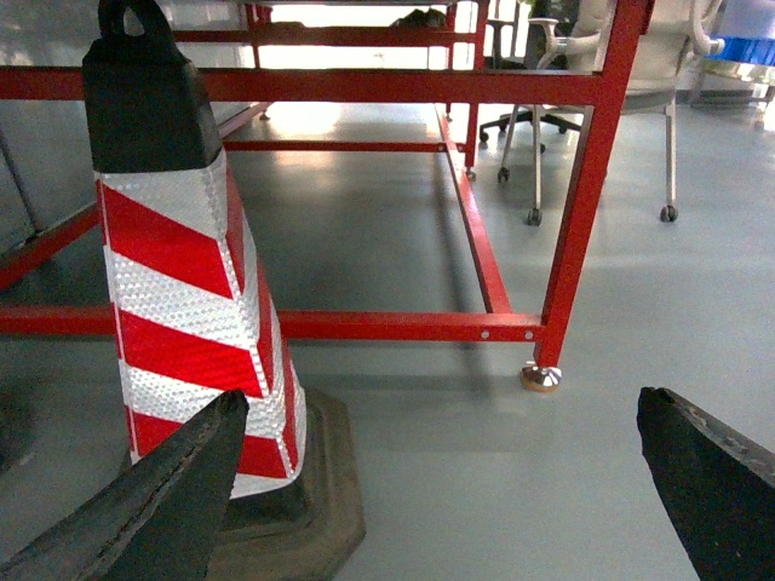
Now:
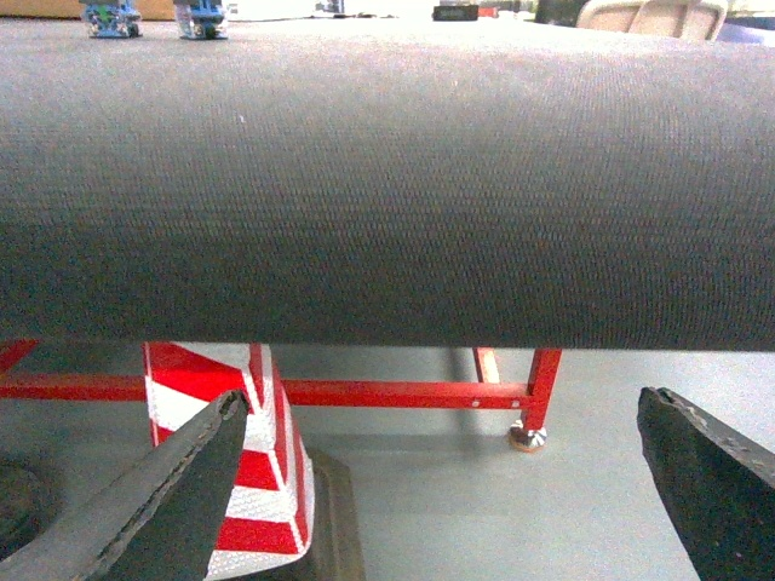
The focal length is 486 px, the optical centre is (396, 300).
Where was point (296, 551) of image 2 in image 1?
[284, 475]
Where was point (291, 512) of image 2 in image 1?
[278, 427]
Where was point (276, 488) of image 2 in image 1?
[261, 396]
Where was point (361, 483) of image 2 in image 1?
[359, 422]
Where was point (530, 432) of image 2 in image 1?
[545, 370]
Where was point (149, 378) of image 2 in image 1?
[109, 248]
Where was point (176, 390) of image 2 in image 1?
[142, 266]
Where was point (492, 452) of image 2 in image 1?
[503, 391]
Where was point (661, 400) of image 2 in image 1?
on the gripper
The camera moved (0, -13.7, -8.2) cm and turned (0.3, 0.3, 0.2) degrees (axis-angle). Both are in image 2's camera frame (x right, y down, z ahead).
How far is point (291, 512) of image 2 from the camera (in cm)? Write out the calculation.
Same point in image 1: (278, 427)
Lens distortion: small
Corrected for the turn = (278, 427) rotated by (-0.3, -0.3, -0.2) degrees = (276, 430)
Shift in y = 430 - 512 = -82 px
Pixels from centre = 430 - 300 = 130 px
Depth = (focal length * move down - pixels from centre * move ahead) / shift = (486 * (-13.7) - 130 * (-8.2)) / (-82) = (-6658.2 - (-1066)) / (-82) = -5592.2 / (-82) = 68.2 cm
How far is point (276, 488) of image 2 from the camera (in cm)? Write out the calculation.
Same point in image 1: (261, 396)
Lens distortion: small
Corrected for the turn = (261, 396) rotated by (-0.3, -0.3, -0.2) degrees = (258, 399)
Shift in y = 399 - 488 = -89 px
Pixels from centre = 399 - 300 = 99 px
Depth = (focal length * move down - pixels from centre * move ahead) / shift = (486 * (-13.7) - 99 * (-8.2)) / (-89) = (-6658.2 - (-811.8)) / (-89) = -5846.4 / (-89) = 65.7 cm
